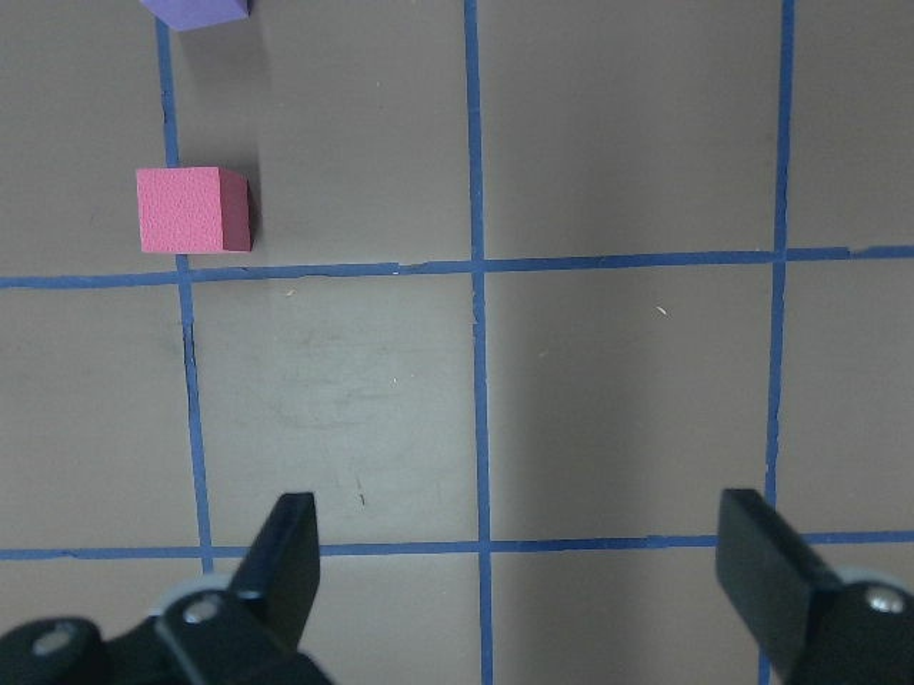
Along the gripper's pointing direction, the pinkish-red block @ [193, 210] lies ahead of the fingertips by 13.0 in.
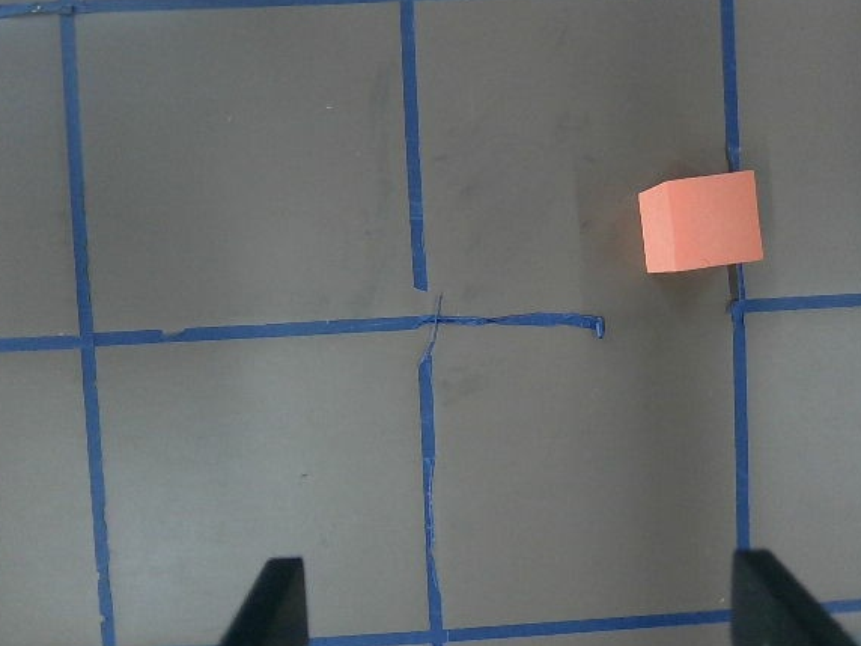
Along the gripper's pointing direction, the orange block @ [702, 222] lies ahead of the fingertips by 12.3 in.
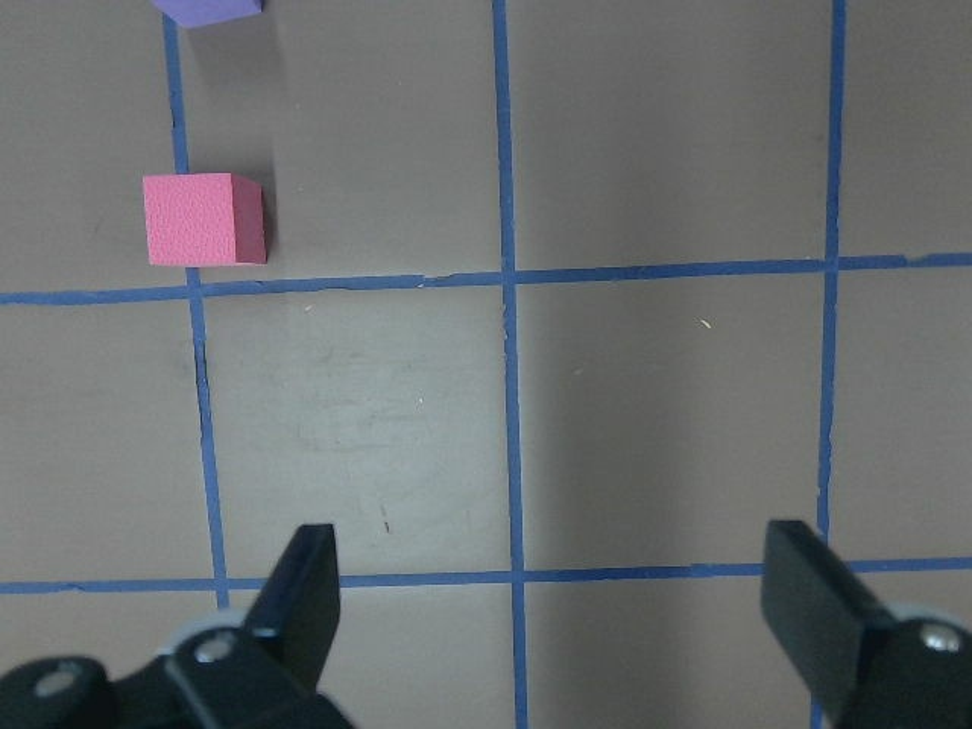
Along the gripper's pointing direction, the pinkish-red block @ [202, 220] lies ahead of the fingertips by 12.9 in.
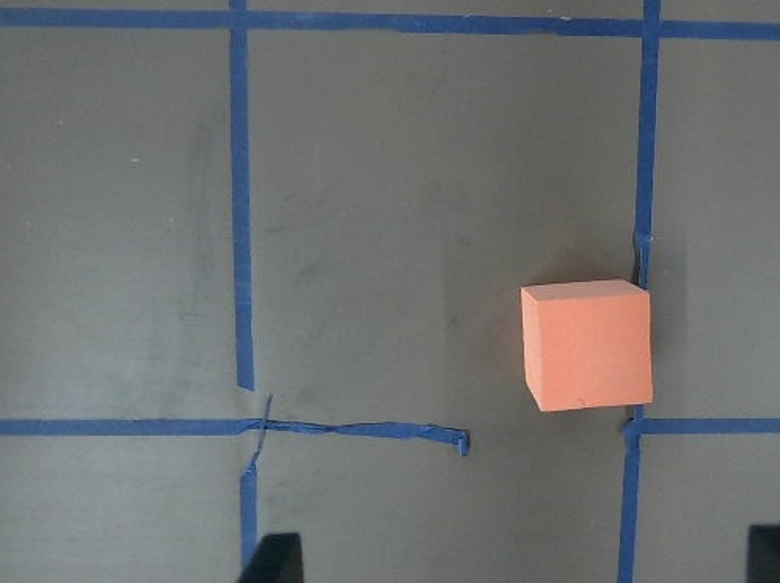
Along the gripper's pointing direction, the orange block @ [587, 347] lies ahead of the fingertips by 8.8 in.
